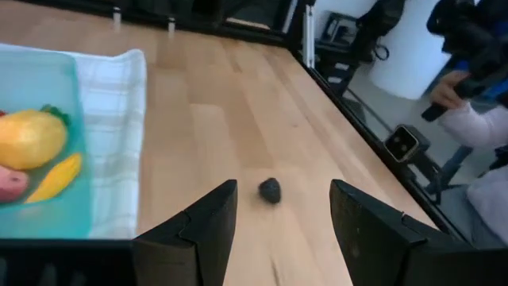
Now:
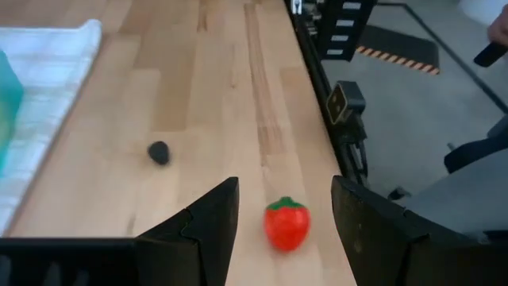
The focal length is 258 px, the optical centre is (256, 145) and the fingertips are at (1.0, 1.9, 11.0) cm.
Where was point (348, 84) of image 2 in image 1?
[409, 127]
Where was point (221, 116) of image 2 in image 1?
[301, 154]
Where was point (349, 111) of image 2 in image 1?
[417, 149]
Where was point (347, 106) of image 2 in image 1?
[418, 145]
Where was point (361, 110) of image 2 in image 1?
[425, 149]
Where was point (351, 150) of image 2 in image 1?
[419, 184]
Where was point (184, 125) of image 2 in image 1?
[273, 163]
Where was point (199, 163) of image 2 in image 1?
[307, 201]
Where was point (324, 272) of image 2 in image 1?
out of view
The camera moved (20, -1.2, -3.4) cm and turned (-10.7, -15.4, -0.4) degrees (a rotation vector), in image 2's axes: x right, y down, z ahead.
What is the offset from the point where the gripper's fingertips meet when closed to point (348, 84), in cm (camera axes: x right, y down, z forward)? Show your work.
Match in image 1: (409, 127)
Lens distortion: small
With the camera's turn undone = (409, 127) rotated by (10.7, 15.4, 0.4) degrees = (533, 68)
Shift in x = 533 - 348 = 185 px
Pixels from centre = 533 - 256 = 277 px
Depth = (focal length * move right - pixels from centre * move ahead) / shift = (258 * 20 - 277 * (-3.4)) / 185 = (5160 - (-941.8)) / 185 = 6101.8 / 185 = 33.0 cm
Right of the camera = (x - centre x) * depth / focal length = (348 - 256) * 33.0 / 258 = 11.8 cm
Down from the camera = (y - centre y) * depth / focal length = (84 - 145) * 33.0 / 258 = -7.8 cm
From the fingertips = (right, down, depth) - fingertips = (11.8, -7.8, 33.0) - (1.0, 1.9, 11.0) = (10.8, -9.7, 22.0) cm
Between the fingers? no
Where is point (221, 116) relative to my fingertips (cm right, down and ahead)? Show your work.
Match in image 1: (301, 154)
Lens distortion: small
With the camera's turn undone = (301, 154) rotated by (10.7, 15.4, 0.4) degrees = (379, 104)
Shift in x = 379 - 221 = 158 px
Pixels from centre = 379 - 256 = 123 px
Depth = (focal length * move right - pixels from centre * move ahead) / shift = (258 * 20 - 123 * (-3.4)) / 158 = (5160 - (-418.2)) / 158 = 5578.2 / 158 = 35.3 cm
Right of the camera = (x - centre x) * depth / focal length = (221 - 256) * 35.3 / 258 = -4.8 cm
Down from the camera = (y - centre y) * depth / focal length = (116 - 145) * 35.3 / 258 = -4.0 cm
From the fingertips = (right, down, depth) - fingertips = (-4.8, -4.0, 35.3) - (1.0, 1.9, 11.0) = (-5.8, -5.9, 24.3) cm
Between the fingers? no
